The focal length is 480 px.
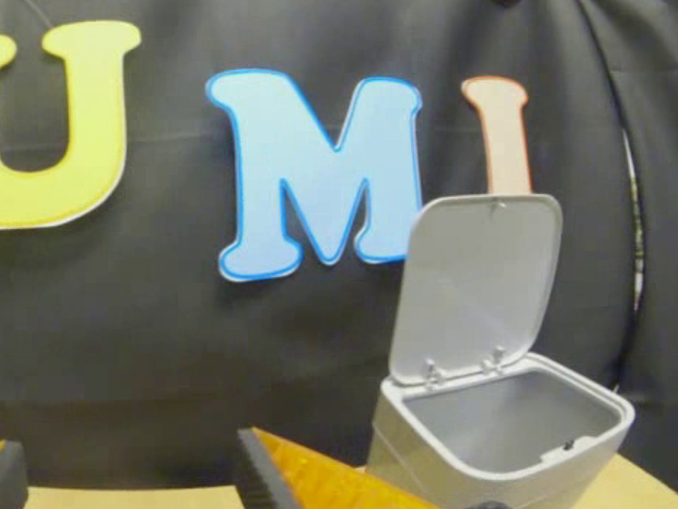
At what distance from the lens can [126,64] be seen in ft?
1.439

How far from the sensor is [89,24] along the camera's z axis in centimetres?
41.5

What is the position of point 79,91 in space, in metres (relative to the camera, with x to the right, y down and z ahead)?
(-0.264, -0.205, 0.416)

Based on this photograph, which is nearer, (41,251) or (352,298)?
(41,251)

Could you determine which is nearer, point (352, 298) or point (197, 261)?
point (197, 261)

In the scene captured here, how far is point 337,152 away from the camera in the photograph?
20.99 inches

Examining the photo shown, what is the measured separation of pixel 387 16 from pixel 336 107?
0.174 m

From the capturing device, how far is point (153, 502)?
1.427 ft

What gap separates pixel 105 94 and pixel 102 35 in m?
0.085

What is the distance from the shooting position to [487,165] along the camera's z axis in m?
0.628

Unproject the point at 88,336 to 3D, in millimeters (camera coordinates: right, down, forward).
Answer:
(-266, 106, 448)

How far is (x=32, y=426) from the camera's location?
0.432m

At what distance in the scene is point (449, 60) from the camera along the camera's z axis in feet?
1.950

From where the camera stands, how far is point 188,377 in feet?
1.651

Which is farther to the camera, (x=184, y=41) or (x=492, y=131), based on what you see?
(x=492, y=131)

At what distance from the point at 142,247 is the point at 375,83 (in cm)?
36.1

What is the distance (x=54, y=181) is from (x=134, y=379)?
27.2 centimetres
